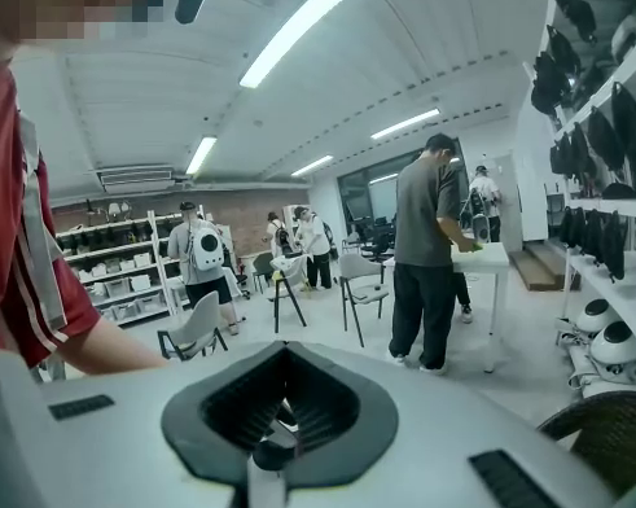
* **range the surface at (158, 180) to the surface at (435, 193):** 4.15 meters
* **how much farther the surface at (222, 113) is than the surface at (201, 316):** 0.96 meters
* **the surface at (371, 242) camera distance:** 4.99 meters
* **sensor-to-surface at (158, 180) distance:** 2.78 meters
* **Euclidean the surface at (192, 77)–the surface at (187, 176):** 2.56 meters
* **the surface at (192, 77) camera range:** 1.30 meters
